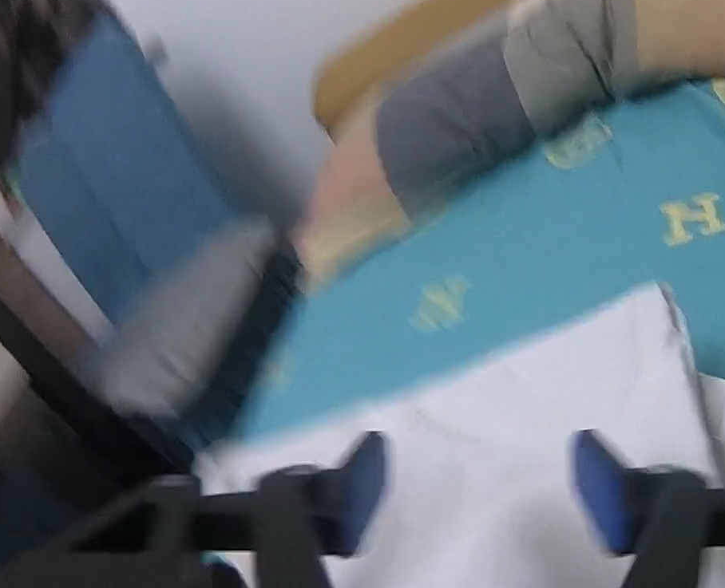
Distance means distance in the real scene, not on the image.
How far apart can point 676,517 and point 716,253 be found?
286mm

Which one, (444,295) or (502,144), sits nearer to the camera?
(444,295)

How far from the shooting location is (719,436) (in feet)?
0.604

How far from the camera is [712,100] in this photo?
42.1cm

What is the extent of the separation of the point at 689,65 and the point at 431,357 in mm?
352

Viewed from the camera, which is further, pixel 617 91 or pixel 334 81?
pixel 334 81

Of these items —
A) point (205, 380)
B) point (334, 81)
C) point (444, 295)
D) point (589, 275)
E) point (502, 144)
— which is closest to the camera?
point (589, 275)

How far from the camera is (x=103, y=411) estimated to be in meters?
0.802

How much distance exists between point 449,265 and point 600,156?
0.531 ft

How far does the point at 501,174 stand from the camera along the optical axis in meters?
0.579

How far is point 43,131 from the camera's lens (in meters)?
1.279

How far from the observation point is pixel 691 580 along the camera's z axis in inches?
2.21

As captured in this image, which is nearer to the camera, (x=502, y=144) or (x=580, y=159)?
(x=580, y=159)

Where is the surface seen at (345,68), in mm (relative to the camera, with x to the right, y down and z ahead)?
(-38, -368, 928)

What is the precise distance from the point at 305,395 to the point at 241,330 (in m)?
0.490

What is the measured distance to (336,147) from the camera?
71.1 centimetres

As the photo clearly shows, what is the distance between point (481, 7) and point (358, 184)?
0.372 metres

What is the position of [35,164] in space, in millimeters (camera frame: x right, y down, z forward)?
(-860, -327, 1346)

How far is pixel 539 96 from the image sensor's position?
0.537m

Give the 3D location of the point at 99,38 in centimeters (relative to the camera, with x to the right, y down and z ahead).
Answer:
(-50.3, -45.9, 94.7)

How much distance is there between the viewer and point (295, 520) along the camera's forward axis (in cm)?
8.0

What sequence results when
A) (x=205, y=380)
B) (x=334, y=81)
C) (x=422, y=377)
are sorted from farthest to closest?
(x=334, y=81) > (x=205, y=380) > (x=422, y=377)

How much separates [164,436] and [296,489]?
854 mm
